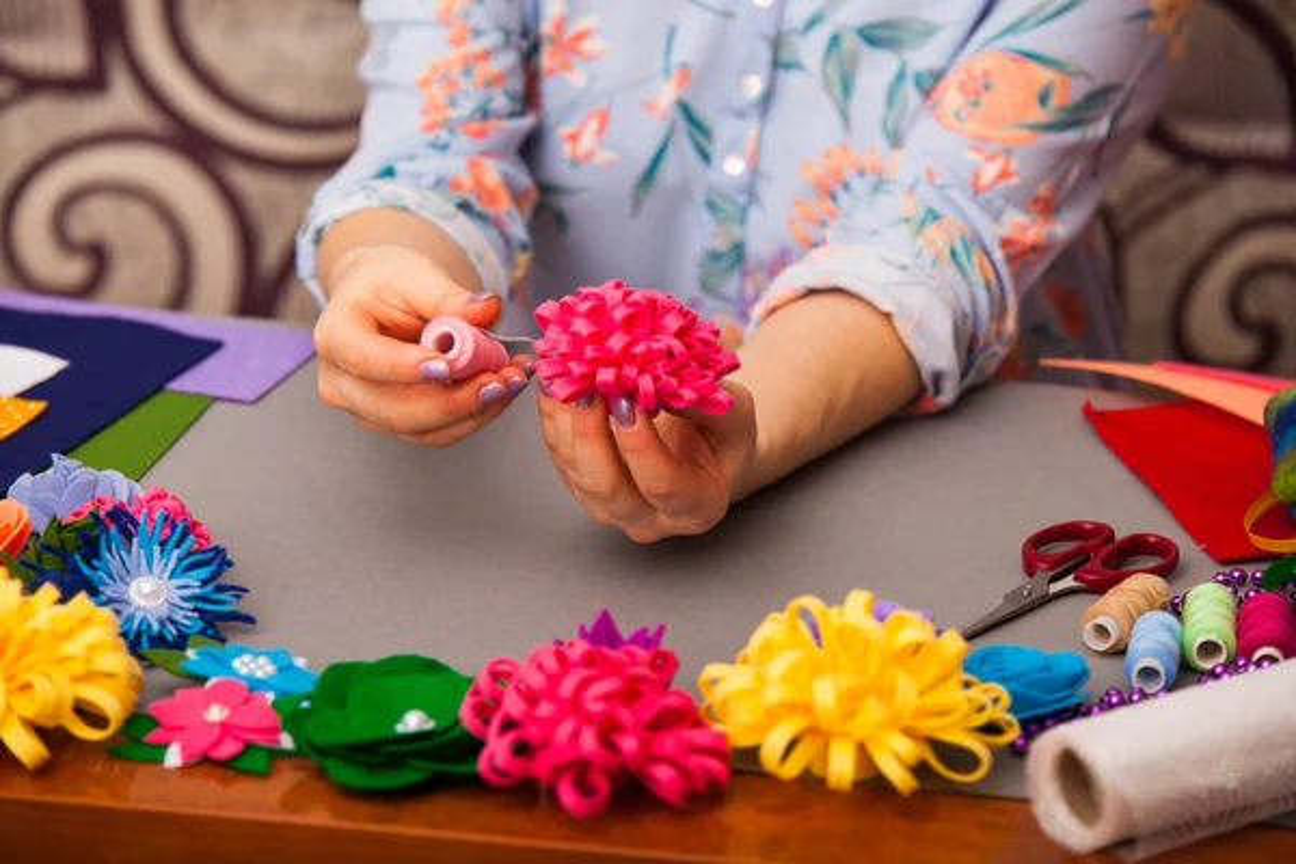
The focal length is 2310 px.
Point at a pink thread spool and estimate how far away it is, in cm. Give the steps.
Position in the image: (463, 346)
Edge pixels: (424, 329), (506, 366)
Size in pixels = sqrt((506 - 424)**2 + (366 - 329)**2) = 90 px
True size ~ 3.9 cm
Depth = focal length * true size / size in pixels = 2310 * 3.9 / 90 = 100.1 cm
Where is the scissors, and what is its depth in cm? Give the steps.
Position in the image: (1076, 567)
Edge pixels: (962, 629), (1171, 541)
Size in pixels = sqrt((1171 - 962)**2 + (629 - 541)**2) = 227 px
True size ~ 10.1 cm
Depth = focal length * true size / size in pixels = 2310 * 10.1 / 227 = 102.8 cm
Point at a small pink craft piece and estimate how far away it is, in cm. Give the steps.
Position in the image: (592, 726)
Edge pixels: (463, 705), (729, 750)
Size in pixels = sqrt((729 - 463)**2 + (750 - 705)**2) = 270 px
True size ~ 10.1 cm
Depth = focal length * true size / size in pixels = 2310 * 10.1 / 270 = 86.4 cm
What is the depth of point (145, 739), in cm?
88.7
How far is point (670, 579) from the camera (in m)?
1.020
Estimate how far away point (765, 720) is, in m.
0.873
